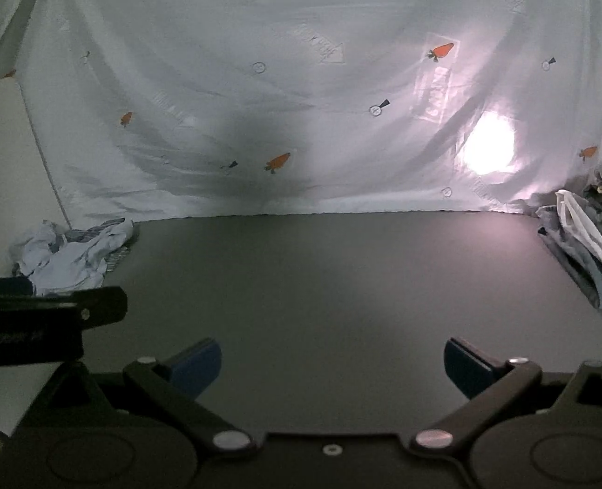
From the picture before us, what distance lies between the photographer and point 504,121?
69.5 centimetres

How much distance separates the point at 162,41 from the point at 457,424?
0.947 m

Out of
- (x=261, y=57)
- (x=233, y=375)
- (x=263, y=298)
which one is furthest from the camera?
(x=261, y=57)

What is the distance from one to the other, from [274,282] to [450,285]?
0.319 meters

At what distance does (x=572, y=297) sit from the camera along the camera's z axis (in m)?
0.486

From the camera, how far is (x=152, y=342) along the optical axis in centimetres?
52.9

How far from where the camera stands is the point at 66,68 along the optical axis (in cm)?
76.8

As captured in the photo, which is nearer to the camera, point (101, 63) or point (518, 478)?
point (518, 478)

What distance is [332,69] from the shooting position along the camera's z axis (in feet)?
2.340

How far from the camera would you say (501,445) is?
0.046 metres

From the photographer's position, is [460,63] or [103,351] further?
[460,63]

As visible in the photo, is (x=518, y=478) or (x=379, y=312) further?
(x=379, y=312)

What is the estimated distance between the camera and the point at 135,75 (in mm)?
773

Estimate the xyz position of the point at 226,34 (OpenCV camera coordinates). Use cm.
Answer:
(-18.8, -49.4, 70.3)

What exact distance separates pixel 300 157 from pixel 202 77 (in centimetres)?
31.8

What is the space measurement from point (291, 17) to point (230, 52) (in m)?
0.164

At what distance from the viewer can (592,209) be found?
50.1 cm

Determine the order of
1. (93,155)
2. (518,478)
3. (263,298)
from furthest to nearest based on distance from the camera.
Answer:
1. (93,155)
2. (263,298)
3. (518,478)

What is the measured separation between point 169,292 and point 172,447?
25.22 inches

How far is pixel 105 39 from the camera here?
72.8 cm

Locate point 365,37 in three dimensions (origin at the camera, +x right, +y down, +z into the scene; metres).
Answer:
(0.133, -0.461, 0.666)

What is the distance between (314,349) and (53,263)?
641 mm

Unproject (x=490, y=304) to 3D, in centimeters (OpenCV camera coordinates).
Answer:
(31.2, 10.1, 51.1)
